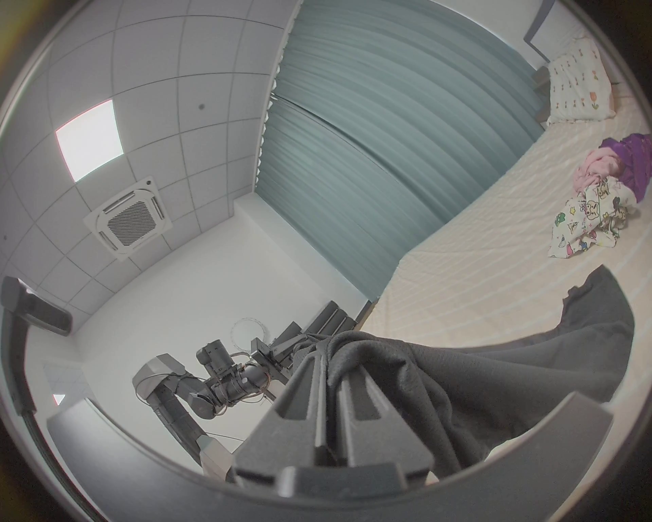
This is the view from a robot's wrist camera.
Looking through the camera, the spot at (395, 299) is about 1.03 m away.
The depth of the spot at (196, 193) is 2.07 m.
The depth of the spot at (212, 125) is 1.52 m.
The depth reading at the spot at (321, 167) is 2.00 m.
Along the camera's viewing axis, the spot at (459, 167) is 1.16 m out.
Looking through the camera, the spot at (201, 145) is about 1.61 m away.
